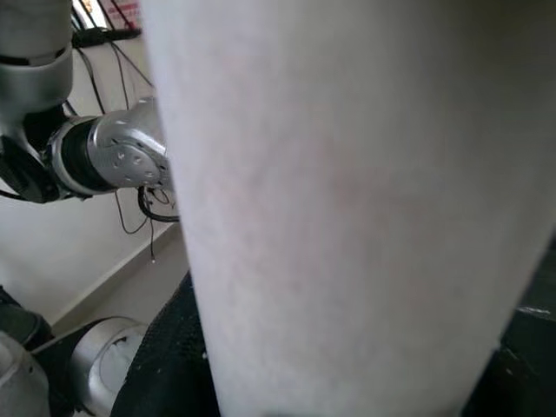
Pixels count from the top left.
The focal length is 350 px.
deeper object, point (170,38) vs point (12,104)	point (12,104)
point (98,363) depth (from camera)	295mm
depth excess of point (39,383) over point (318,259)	219mm
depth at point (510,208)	50mm
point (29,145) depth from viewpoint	283mm
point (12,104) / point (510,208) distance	317mm
